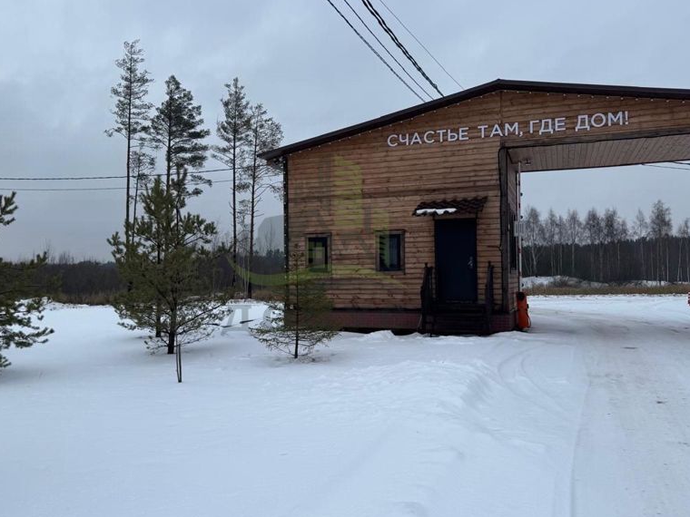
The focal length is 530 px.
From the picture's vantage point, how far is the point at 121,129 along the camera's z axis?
30.4 m

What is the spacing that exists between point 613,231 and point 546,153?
60.3m

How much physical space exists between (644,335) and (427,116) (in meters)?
7.36

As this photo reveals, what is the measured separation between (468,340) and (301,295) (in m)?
4.00

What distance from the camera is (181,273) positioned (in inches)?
372

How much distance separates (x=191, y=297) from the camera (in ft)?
31.9

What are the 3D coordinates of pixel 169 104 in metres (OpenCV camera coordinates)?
(-10.56, -9.24, 31.25)

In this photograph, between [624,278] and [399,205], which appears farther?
[624,278]

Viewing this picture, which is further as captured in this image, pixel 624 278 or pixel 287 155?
pixel 624 278

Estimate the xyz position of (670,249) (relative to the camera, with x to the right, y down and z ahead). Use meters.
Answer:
(38.81, -1.04, 64.05)

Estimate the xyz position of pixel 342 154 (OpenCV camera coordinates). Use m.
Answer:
(-0.06, -2.76, 13.95)

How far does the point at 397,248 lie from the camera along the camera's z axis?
13.4 m

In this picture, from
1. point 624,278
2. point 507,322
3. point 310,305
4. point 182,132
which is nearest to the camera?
point 310,305

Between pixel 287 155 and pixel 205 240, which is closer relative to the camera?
pixel 205 240

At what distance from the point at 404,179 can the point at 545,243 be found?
63063 mm

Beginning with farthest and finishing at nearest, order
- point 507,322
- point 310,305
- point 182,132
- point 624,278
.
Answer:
point 624,278 > point 182,132 > point 507,322 > point 310,305

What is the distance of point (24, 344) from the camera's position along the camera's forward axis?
8.25 metres

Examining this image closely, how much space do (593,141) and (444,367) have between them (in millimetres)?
7331

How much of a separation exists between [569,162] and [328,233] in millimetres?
7191

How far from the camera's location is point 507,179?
43.1 ft

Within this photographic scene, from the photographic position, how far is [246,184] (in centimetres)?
3263

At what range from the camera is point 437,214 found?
486 inches

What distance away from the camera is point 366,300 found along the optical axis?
44.2 ft
